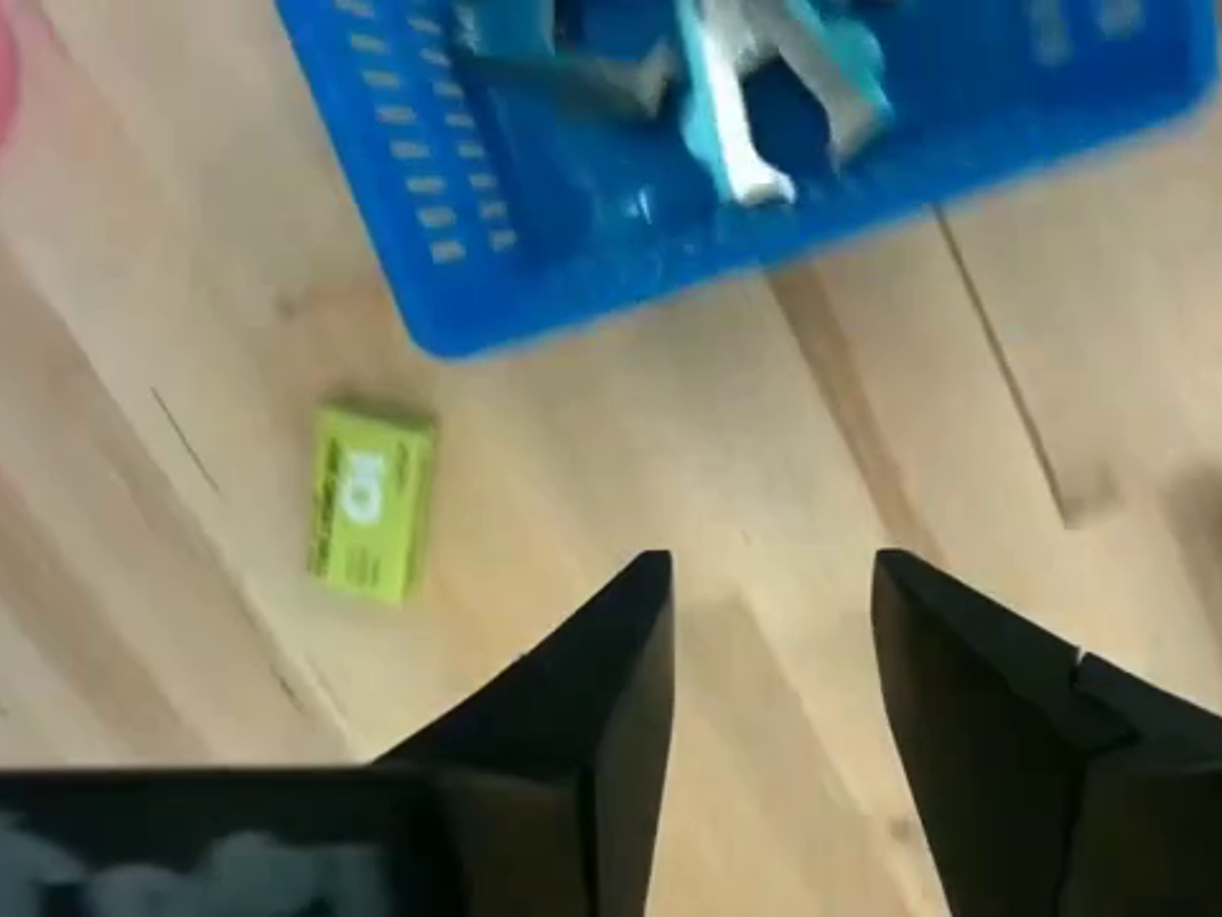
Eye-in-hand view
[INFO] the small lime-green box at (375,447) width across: 1.2 in
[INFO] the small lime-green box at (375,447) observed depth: 9.0 in
